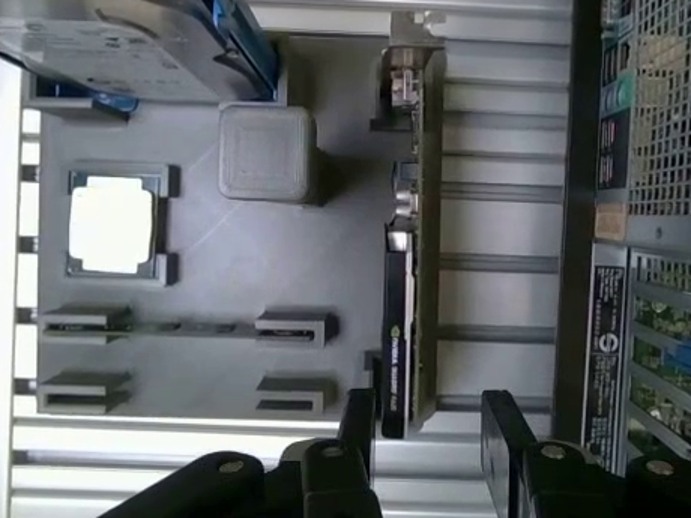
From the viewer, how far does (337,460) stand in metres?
0.110

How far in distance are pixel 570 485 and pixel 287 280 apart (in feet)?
0.775

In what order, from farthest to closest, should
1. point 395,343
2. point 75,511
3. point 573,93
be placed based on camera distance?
1. point 75,511
2. point 573,93
3. point 395,343

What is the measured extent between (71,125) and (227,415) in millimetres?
177

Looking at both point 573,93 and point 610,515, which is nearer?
point 610,515

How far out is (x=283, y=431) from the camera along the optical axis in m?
0.337

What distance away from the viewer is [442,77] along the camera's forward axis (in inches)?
12.36

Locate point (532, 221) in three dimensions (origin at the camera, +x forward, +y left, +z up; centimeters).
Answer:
(31.9, -10.3, 2.1)

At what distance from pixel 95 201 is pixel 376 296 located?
0.153 meters

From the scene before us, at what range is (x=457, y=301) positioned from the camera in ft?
1.066

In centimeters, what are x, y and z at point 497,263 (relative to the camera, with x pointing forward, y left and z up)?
(32.2, -8.4, -0.2)

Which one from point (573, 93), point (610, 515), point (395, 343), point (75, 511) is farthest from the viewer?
point (75, 511)

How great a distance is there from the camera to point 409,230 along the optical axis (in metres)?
0.248

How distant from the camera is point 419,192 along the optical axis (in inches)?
9.60

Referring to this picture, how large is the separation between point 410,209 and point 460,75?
0.110 meters

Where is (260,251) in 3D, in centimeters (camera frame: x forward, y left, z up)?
(32.3, 4.5, 0.4)

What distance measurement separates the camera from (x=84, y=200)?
1.020 feet

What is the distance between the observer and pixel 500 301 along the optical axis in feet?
1.061

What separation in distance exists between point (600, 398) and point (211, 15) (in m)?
0.259

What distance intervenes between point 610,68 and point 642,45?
1.36 inches

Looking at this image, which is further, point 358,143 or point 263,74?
point 358,143

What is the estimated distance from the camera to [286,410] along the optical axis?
0.304 metres

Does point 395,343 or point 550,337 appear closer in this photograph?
point 395,343
